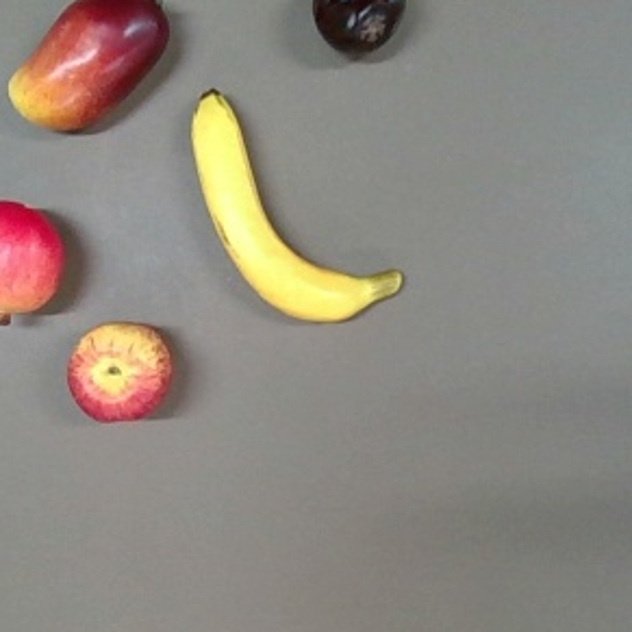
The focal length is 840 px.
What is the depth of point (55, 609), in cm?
68.8
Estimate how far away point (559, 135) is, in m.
0.585
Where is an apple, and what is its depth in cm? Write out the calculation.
Pixel: (120, 363)
Opposite edges: (68, 371), (172, 371)
Size in pixels = 172 - 68 = 104 px
Real size ~ 7.2 cm
Depth = focal length * real size / size in pixels = 840 * 7.2 / 104 = 58.2 cm
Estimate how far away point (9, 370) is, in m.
0.659
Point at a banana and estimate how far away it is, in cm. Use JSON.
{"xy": [298, 287], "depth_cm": 58.7}
